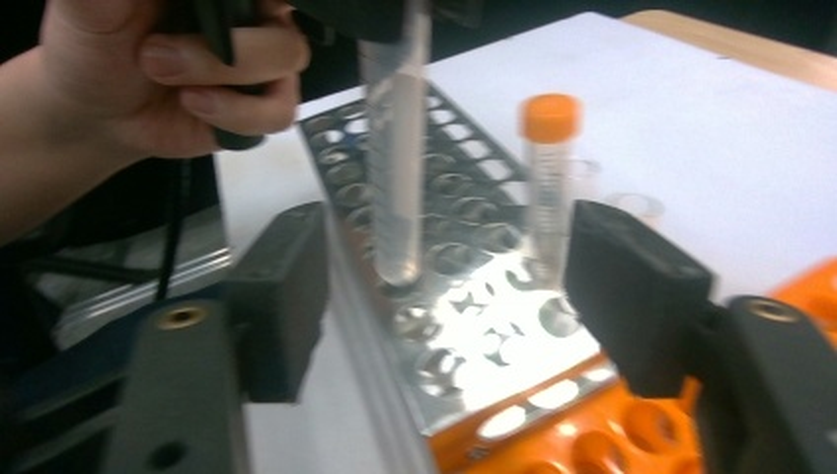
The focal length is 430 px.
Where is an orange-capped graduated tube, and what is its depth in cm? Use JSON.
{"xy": [549, 119], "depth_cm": 15.4}
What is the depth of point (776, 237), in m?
0.255
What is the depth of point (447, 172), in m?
0.230
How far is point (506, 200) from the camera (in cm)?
20.7
